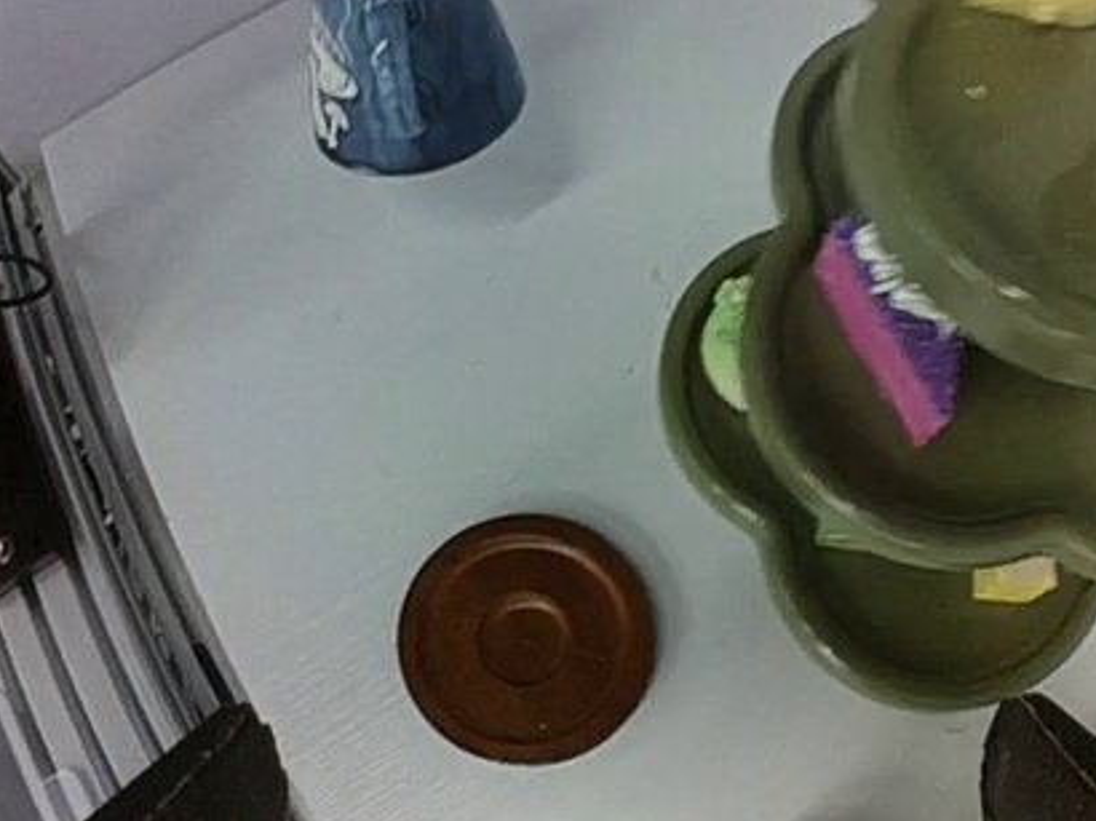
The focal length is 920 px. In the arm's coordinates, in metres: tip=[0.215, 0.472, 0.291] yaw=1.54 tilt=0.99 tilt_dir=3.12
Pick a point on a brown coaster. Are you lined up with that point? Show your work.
Brown coaster: at (530, 643)
Spot straight below the gripper: (647, 780)
Error right in the image ≈ -0.048 m
Error up in the image ≈ 0.059 m
Image right, in the arm's axes = (cos(yaw), sin(yaw)) = (cos(1.54), sin(1.54)) = (0.031, 1.000)
Image up, in the arm's axes = (-sin(yaw), cos(yaw)) = (-1.000, 0.031)
Move = error right · image right + error up · image up = -0.048 · (0.031, 1.000) + 0.059 · (-1.000, 0.031) = (-0.060, -0.046) m
Goal = tip + move = (0.215, 0.472) + (-0.060, -0.046) = (0.155, 0.426) m
Length of the move = √((-0.060)² + (-0.046)²) = 0.076 m
Lined up (within 0.02 m)? 0.076 ≥ 0.02, so no
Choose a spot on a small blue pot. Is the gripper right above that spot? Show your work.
Small blue pot: at (410, 54)
Spot straight below the gripper: (647, 780)
Error right in the image ≈ -0.085 m
Error up in the image ≈ 0.248 m
Image right, in the arm's axes = (cos(yaw), sin(yaw)) = (cos(1.54), sin(1.54)) = (0.031, 1.000)
Image up, in the arm's axes = (-sin(yaw), cos(yaw)) = (-1.000, 0.031)
Move = error right · image right + error up · image up = -0.085 · (0.031, 1.000) + 0.248 · (-1.000, 0.031) = (-0.251, -0.077) m
Goal = tip + move = (0.215, 0.472) + (-0.251, -0.077) = (-0.036, 0.395) m
Length of the move = √((-0.251)² + (-0.077)²) = 0.263 m
Lined up (within 0.02 m)? 0.263 ≥ 0.02, so no
